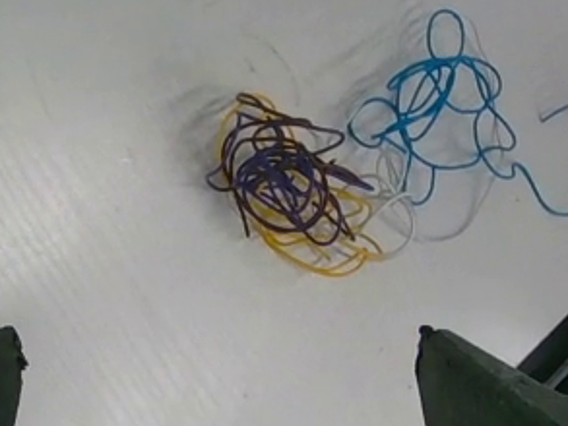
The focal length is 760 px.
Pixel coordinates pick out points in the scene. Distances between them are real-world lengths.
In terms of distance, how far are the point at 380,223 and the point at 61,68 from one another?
18.5 cm

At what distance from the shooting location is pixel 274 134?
367mm

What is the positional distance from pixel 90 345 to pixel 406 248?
0.183 metres

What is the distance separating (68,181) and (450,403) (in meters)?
0.235

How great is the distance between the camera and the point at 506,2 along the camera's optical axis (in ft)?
1.556

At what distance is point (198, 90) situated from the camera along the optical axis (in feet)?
1.188

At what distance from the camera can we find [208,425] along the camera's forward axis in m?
0.353

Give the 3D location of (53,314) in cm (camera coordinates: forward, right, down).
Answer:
(31.8, -9.9, 4.4)

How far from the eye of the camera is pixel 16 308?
31.0 centimetres

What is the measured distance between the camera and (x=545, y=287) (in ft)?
1.572

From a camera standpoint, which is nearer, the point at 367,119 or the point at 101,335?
the point at 101,335

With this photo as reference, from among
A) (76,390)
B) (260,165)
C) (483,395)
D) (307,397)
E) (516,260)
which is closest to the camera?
(483,395)

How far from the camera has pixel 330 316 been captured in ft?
1.291

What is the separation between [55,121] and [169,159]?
5.5cm

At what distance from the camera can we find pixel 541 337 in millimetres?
475

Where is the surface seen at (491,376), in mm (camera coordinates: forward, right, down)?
(115, 31, 25)

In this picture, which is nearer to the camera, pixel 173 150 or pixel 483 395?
pixel 483 395

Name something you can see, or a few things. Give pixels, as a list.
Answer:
- loose curly blue cable [435,113]
